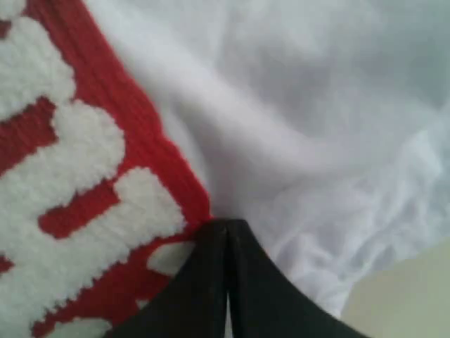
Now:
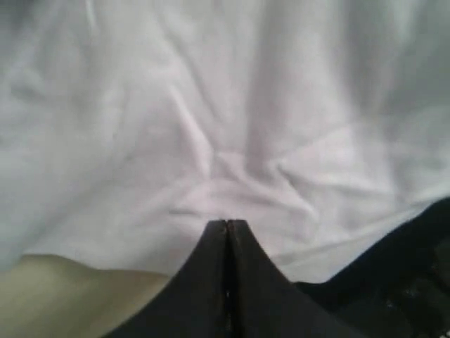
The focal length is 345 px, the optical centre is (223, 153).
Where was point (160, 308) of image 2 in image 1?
on the gripper
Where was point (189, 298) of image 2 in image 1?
on the gripper
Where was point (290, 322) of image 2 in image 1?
on the gripper
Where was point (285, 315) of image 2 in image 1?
on the gripper
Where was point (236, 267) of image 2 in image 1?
on the gripper
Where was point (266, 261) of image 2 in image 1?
on the gripper
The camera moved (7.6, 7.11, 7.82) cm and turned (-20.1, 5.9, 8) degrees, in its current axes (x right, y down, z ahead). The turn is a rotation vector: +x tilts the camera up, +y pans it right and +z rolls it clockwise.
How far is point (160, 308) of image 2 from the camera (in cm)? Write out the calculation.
Same point in image 1: it moves with the camera, so can't triangulate
Depth: about 6.8 cm
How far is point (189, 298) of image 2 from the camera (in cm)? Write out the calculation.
Same point in image 1: it moves with the camera, so can't triangulate
Depth: about 7.2 cm
